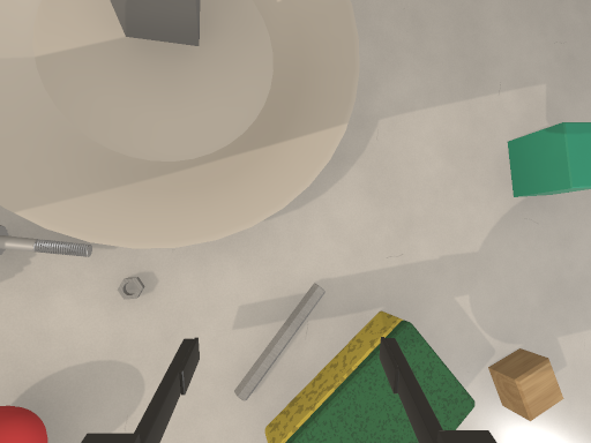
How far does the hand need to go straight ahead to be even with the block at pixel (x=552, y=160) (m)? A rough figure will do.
0.06
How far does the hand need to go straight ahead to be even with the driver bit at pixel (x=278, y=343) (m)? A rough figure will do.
0.02
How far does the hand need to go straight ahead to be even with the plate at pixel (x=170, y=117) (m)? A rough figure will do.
0.04
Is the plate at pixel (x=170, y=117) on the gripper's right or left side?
left
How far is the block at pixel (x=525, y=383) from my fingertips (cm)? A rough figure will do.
14
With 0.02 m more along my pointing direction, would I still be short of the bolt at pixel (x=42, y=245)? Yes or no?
no
